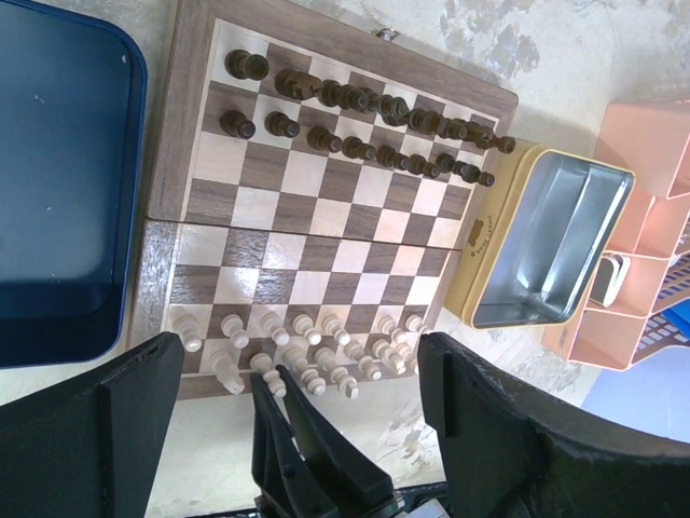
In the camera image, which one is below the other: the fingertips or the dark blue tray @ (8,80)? The fingertips.
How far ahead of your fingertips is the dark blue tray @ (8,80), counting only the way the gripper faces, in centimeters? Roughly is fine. ~15 centimetres.
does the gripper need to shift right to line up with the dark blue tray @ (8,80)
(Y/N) N.
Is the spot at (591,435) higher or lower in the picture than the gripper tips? Lower.
